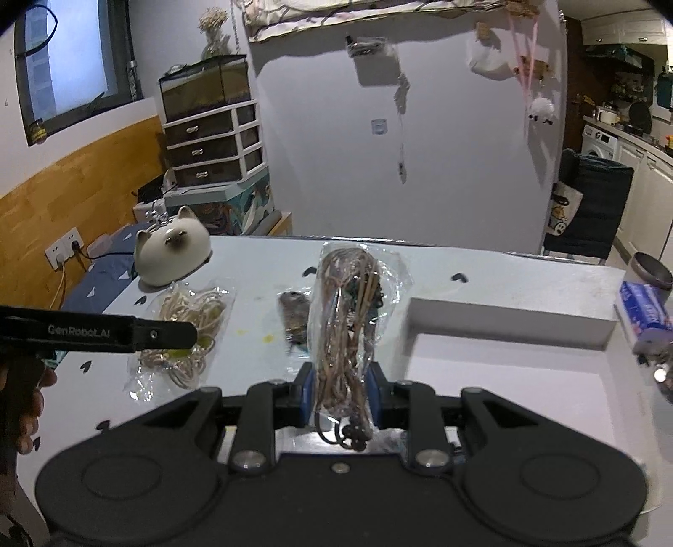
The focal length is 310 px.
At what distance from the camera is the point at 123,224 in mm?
1094

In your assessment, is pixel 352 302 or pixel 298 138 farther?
pixel 298 138

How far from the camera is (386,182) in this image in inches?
45.44

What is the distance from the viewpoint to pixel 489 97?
0.83m

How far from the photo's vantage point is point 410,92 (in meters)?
0.91

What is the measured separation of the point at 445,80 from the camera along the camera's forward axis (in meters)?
0.84

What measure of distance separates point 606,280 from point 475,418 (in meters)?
0.62

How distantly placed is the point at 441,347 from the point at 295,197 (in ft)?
3.55

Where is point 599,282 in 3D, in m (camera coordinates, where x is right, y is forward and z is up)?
(0.495, 0.453, 0.019)

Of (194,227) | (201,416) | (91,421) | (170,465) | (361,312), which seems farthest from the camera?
(194,227)

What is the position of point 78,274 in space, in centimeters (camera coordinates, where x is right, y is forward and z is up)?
(-101.4, 87.9, 6.9)

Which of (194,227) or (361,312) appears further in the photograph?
(194,227)

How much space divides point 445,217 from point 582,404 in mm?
989

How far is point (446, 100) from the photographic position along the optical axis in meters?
0.89

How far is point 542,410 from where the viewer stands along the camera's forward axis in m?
0.29

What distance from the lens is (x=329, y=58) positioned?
2.899 ft

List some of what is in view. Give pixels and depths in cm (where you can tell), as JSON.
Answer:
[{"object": "shallow white tray", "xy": [505, 320], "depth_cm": 37.8}, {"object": "small dark bag", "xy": [295, 316], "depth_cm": 43.8}, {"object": "white ceramic cat", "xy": [173, 253], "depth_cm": 55.4}, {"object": "dark-lidded jar", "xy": [650, 265]}, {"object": "blue packet", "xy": [644, 316]}]

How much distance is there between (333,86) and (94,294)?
1.09 metres
